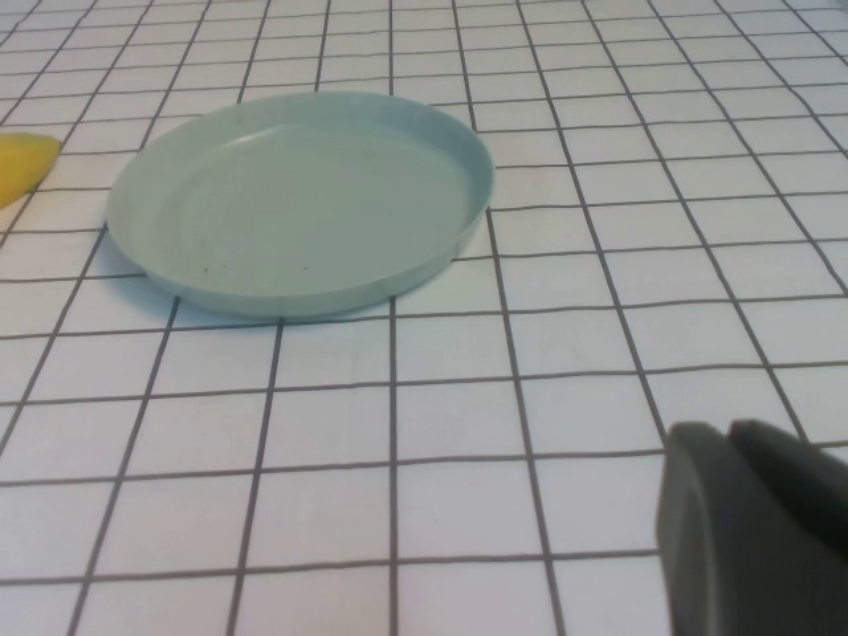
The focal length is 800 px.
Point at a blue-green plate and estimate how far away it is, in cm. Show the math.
Pixel: (298, 199)
Edges: (111, 237), (492, 174)
Apparent span = √((492 − 111)² + (237 − 174)²) = 386 px
Actual span ≈ 19.2 cm
Distance = focal length × actual span / apparent span = 800 × 19.2 / 386 = 39.8 cm
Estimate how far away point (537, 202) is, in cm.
42.8
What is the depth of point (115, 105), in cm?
52.1
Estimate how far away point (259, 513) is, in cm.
28.5
